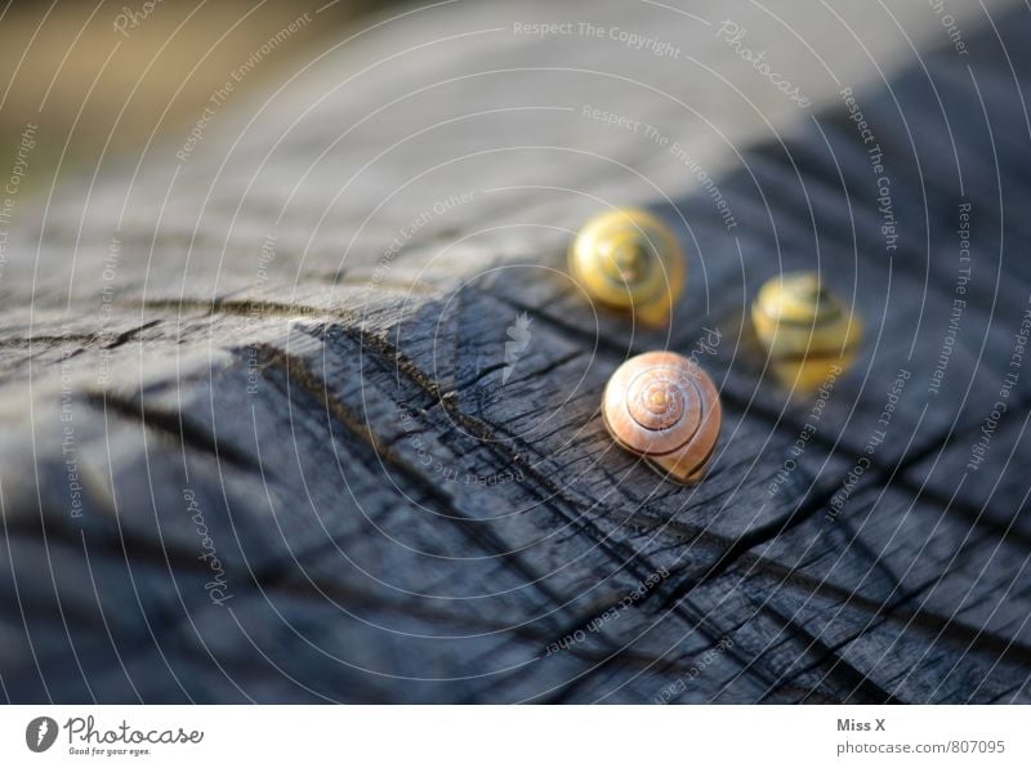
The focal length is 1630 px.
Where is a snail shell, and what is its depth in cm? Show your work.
Position in the image: (664, 414)
Edges: (626, 361), (704, 473)
Size in pixels = sqrt((704 - 626)^2 + (473 - 361)^2) = 136 px
Actual size ≈ 2.0 cm
Distance from the camera = focal length * actual size / size in pixels = 1630 * 2.0 / 136 = 24.0 cm
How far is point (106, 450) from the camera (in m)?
0.230
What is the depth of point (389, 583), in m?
0.236
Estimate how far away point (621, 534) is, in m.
0.235
